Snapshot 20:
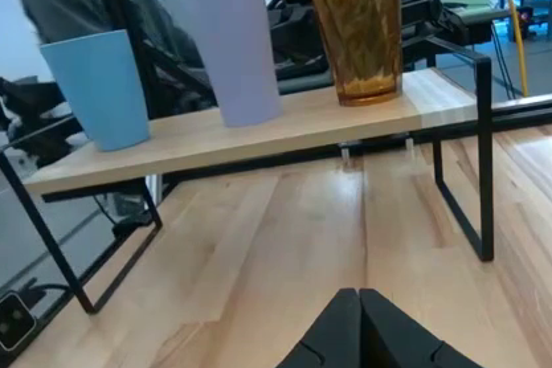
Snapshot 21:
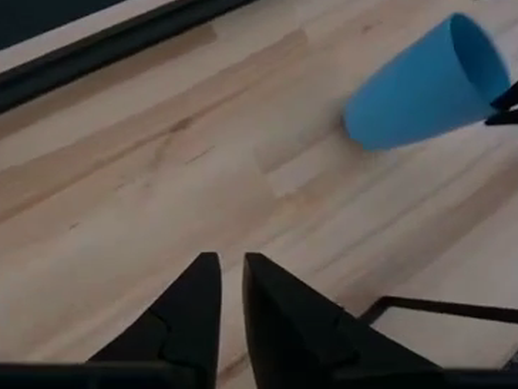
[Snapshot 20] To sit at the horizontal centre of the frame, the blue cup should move right.
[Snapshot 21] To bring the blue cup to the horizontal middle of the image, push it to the left.
